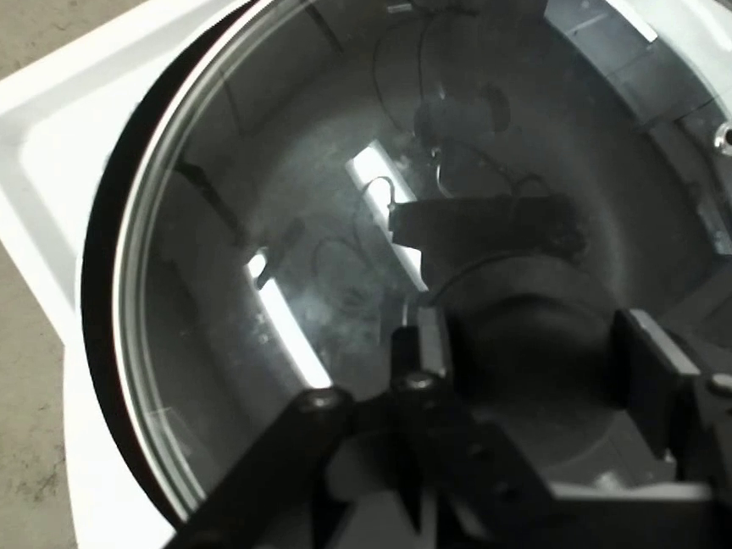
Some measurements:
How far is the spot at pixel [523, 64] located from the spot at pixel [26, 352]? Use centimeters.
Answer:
117.7
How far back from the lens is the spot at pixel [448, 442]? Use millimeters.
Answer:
100
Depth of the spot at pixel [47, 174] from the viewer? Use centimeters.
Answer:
33.6
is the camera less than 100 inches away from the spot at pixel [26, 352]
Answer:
Yes
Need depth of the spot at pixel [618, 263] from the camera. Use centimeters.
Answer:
20.4
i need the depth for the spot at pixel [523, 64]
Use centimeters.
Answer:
20.4
